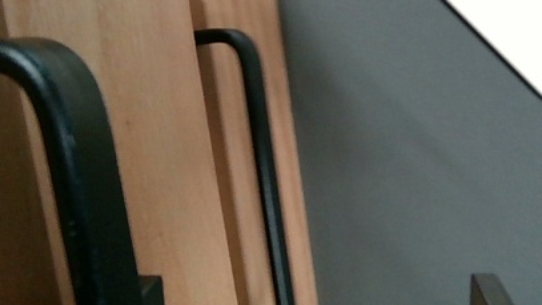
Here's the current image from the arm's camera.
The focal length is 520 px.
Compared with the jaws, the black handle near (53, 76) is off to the left.
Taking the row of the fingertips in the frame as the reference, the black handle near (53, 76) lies above it.
